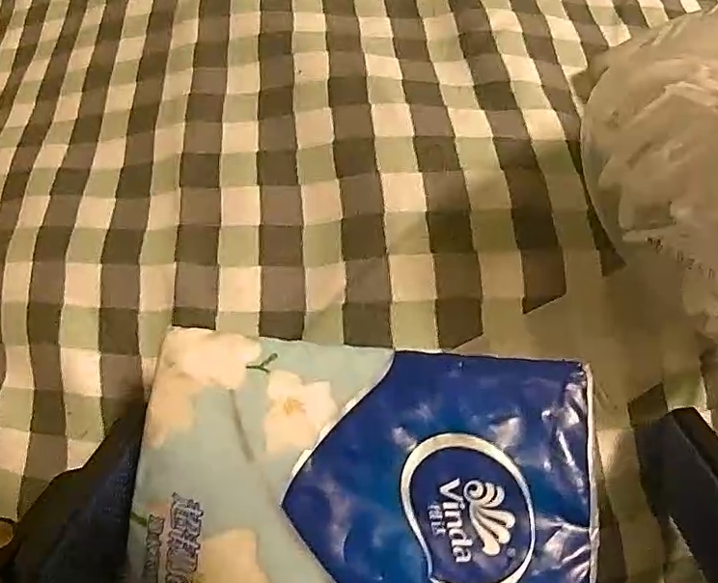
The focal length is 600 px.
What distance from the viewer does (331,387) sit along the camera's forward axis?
9.0 centimetres

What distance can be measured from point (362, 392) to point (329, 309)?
1.22 inches

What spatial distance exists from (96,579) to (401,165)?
10.4cm

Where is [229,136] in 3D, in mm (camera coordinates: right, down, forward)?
(-32, -37, 138)

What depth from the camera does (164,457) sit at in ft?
0.29

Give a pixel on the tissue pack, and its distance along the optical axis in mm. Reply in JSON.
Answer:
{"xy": [370, 502], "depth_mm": 84}

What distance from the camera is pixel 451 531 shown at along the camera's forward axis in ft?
0.27

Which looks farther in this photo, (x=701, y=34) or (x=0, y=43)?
(x=0, y=43)

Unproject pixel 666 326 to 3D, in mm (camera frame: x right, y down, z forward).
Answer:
(64, 8, 113)

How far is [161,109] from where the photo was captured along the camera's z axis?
145mm

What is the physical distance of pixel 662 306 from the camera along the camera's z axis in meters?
0.12

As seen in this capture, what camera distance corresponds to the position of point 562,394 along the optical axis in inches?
3.47

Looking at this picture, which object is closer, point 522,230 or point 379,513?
point 379,513

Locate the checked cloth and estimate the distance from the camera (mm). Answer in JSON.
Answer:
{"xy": [283, 48], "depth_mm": 151}

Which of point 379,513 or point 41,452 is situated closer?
point 379,513

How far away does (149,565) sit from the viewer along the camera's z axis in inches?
3.32

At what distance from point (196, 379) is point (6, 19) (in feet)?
0.57

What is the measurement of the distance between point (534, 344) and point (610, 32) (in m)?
0.10

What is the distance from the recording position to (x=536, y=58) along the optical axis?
147 mm
